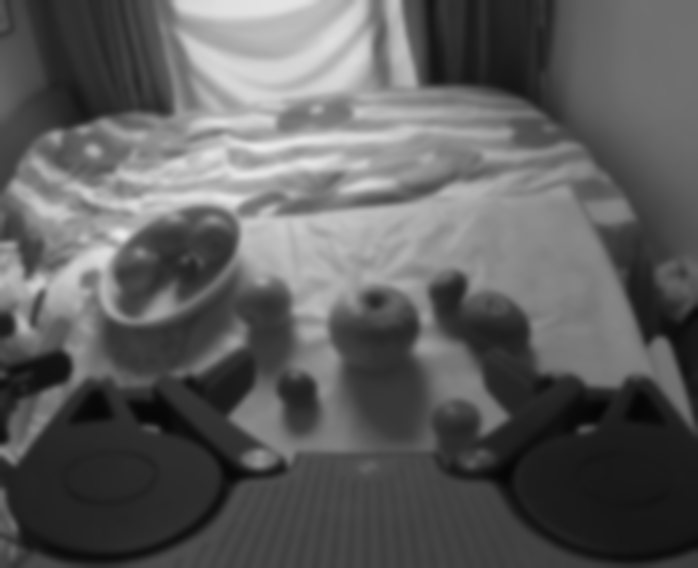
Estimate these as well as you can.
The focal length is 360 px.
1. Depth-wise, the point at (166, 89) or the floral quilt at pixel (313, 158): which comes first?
The floral quilt at pixel (313, 158)
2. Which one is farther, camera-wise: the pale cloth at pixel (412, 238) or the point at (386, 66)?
The point at (386, 66)
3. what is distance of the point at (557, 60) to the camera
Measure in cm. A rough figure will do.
103 centimeters
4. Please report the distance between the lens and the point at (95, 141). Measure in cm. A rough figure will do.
110 centimeters
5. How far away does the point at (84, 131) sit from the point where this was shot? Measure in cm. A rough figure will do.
110 centimeters
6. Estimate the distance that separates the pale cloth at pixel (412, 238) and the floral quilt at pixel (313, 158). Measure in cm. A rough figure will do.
63 centimeters
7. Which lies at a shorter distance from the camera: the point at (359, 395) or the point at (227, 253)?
The point at (359, 395)
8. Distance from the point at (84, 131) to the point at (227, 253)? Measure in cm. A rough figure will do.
128 centimeters
